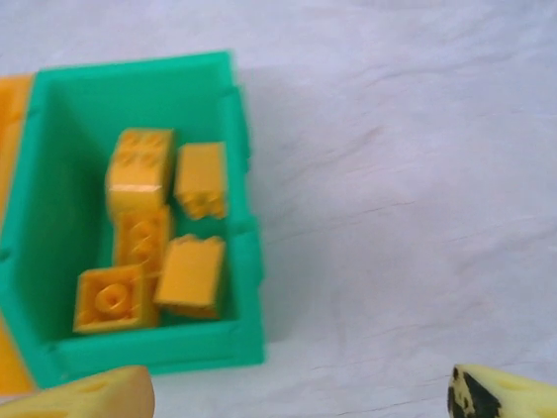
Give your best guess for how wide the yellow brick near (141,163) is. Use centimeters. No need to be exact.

4cm or so.

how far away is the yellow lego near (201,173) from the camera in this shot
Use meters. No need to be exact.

It's roughly 0.25m from the lens.

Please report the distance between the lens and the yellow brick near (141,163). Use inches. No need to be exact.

Roughly 10in.

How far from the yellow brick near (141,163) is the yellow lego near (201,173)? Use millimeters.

37mm or so.

